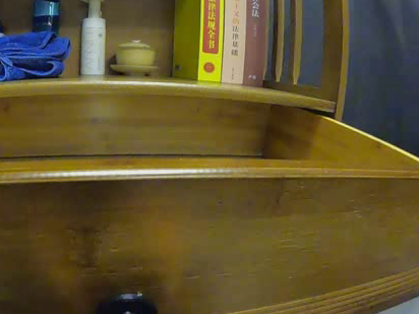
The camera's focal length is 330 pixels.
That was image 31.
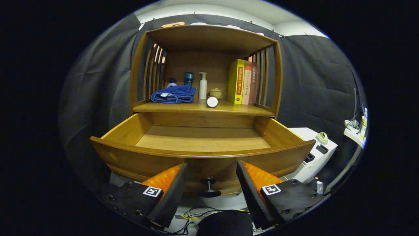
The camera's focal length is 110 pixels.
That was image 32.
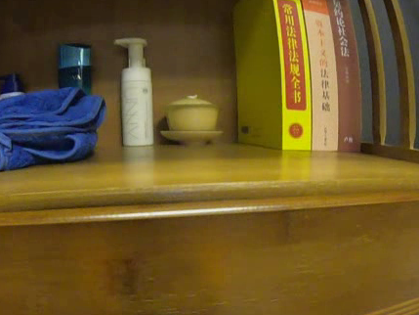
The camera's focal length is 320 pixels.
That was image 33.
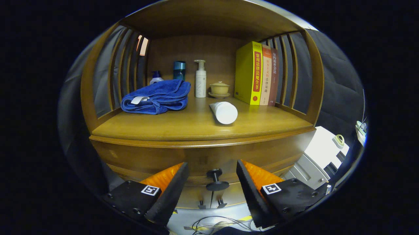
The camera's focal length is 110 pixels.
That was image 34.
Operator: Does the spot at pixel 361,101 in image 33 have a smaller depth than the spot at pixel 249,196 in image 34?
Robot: No.
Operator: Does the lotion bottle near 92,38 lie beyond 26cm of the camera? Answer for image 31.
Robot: Yes.
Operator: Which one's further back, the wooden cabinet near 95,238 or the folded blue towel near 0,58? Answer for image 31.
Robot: The folded blue towel.
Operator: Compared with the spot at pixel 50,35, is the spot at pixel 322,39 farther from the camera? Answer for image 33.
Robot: No.
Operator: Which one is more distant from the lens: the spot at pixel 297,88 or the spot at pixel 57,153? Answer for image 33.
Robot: The spot at pixel 297,88.
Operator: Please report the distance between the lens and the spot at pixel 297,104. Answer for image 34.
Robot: 96.1cm.
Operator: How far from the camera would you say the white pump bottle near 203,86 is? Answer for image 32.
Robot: 58.6cm.
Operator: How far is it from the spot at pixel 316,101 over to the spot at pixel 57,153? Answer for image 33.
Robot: 30.0cm.
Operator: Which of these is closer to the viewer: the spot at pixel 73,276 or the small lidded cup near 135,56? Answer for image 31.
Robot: The spot at pixel 73,276.
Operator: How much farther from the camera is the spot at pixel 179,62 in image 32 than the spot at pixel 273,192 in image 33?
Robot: 40.5cm.
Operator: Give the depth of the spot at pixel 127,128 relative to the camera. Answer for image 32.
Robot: 24.4cm.
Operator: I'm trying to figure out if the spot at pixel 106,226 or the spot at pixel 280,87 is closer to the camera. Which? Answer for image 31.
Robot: The spot at pixel 106,226.
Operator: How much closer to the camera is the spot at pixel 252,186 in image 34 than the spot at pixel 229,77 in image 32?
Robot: 51.9cm.
